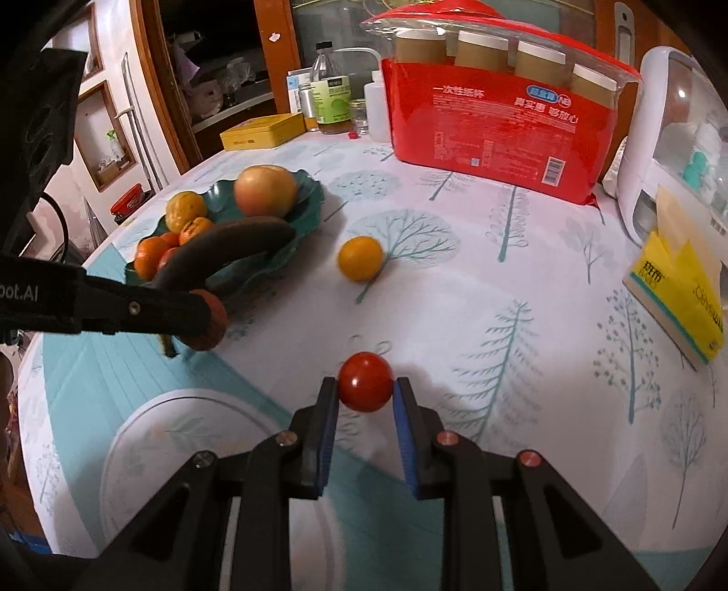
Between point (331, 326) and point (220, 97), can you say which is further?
point (220, 97)

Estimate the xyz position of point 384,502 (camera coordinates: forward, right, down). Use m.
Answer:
(0.121, 0.010, 0.099)

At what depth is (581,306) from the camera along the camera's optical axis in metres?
0.179

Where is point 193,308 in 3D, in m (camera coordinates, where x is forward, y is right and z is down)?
(0.106, -0.076, -0.002)

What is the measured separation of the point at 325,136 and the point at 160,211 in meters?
0.338

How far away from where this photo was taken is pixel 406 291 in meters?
0.203

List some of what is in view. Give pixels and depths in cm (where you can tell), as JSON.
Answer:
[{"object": "yellow tissue pack", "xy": [678, 291]}, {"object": "yellow tin", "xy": [263, 132], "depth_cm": 43.3}, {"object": "cloth", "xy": [425, 303], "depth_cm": 19.5}, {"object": "white appliance", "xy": [674, 150]}, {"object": "red tomato", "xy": [365, 381], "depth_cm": 11.7}]

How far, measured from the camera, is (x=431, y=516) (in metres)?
0.113

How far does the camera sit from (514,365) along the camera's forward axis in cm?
15.9

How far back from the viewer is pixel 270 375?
172mm

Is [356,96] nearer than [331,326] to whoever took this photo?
No

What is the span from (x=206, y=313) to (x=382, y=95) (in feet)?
1.384

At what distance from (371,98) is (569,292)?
401 millimetres

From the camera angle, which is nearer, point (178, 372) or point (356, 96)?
point (178, 372)

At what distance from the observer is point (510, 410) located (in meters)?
0.142

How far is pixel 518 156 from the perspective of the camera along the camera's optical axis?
0.255 metres

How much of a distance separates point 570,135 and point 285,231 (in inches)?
12.85

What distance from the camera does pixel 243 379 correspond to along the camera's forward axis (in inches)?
6.74
